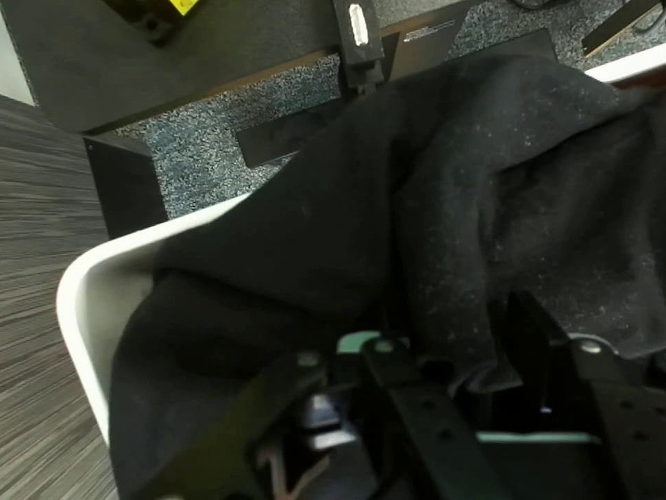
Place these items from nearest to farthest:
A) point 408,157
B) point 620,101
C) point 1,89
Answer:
point 408,157
point 620,101
point 1,89

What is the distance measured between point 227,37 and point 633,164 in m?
0.212

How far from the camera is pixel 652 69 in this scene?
0.190 m

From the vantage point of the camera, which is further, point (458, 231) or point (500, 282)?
point (500, 282)

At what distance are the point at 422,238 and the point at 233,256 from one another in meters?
0.060

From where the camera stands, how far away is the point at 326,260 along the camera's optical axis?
0.510 feet

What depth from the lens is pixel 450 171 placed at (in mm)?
150

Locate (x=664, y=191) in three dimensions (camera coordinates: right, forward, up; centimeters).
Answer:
(12.6, 18.6, 2.2)

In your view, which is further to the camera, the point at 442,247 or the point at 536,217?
the point at 536,217

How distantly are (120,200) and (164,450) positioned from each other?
0.772 meters

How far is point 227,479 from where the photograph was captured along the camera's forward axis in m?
0.085

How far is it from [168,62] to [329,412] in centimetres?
23.7

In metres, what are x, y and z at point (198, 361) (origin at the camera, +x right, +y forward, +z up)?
(-0.042, 0.162, -0.035)

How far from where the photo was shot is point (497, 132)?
16.8 cm

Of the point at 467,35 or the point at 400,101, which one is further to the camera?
the point at 467,35

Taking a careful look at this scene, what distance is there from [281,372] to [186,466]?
31 mm

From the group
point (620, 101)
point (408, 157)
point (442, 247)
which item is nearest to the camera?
point (442, 247)

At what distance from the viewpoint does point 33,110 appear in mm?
678

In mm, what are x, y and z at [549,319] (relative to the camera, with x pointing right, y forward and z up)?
(61, 140, -20)

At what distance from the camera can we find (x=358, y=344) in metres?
0.138

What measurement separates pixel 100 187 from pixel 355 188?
0.743 meters

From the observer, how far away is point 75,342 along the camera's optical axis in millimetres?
209

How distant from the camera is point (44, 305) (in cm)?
60.8
